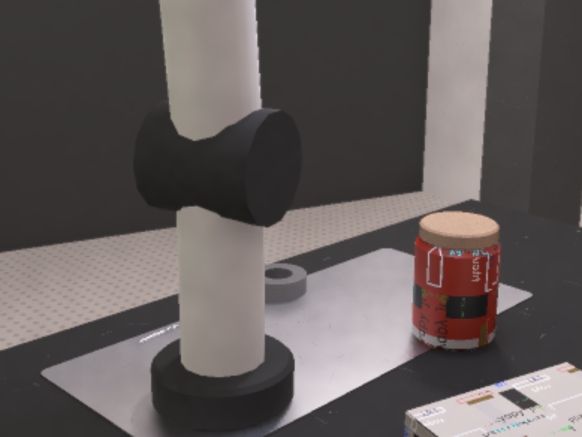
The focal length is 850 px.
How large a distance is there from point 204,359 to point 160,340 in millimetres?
153

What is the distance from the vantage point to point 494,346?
0.785 m

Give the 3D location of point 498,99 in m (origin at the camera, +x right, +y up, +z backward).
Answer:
(0.452, 0.259, -1.815)

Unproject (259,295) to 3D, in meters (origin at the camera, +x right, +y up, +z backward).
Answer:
(-0.023, -0.059, -0.659)

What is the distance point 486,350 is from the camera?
777mm

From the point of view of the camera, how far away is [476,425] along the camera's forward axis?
0.611 meters

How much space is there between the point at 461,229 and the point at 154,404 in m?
0.298

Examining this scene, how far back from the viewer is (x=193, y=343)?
0.658 m

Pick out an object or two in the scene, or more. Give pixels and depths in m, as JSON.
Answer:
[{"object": "jar", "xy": [455, 282], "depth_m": 0.745}]

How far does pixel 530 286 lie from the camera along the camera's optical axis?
0.925 m

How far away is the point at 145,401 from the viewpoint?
0.695 m

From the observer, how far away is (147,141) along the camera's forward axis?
2.031ft

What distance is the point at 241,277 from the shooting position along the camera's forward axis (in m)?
0.639
